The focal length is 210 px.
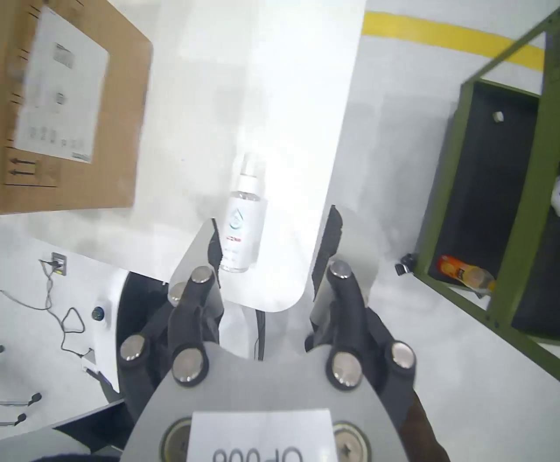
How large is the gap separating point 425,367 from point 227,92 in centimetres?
120.9

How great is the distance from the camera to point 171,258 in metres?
0.304

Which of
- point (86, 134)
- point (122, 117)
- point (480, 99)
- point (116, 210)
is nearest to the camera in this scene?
point (86, 134)

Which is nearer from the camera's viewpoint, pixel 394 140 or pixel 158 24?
pixel 158 24

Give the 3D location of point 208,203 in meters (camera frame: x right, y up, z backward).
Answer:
(-0.090, 0.025, -0.286)

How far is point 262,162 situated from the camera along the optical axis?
10.46 inches

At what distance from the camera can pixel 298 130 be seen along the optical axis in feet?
0.834

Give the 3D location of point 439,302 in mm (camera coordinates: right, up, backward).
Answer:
(673, -327, -815)

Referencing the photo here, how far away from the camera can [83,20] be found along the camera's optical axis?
0.170 metres

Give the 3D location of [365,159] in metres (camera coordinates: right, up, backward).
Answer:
(0.352, 0.243, -0.800)

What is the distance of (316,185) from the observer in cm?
25.6

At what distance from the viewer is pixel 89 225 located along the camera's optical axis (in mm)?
325

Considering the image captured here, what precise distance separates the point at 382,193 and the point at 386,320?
52.2 centimetres

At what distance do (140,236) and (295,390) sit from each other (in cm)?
32.9

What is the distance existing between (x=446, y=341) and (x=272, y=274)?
1.005m

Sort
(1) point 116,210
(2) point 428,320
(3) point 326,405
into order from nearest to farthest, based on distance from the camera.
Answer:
(3) point 326,405 → (1) point 116,210 → (2) point 428,320

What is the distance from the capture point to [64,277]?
3.624 feet

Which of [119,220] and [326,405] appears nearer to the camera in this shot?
[326,405]

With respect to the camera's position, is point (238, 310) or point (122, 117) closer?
point (122, 117)

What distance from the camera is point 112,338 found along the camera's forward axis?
2.159 feet

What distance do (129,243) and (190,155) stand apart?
165 mm

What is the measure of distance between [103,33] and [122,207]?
19.9 centimetres

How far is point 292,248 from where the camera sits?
0.269 metres
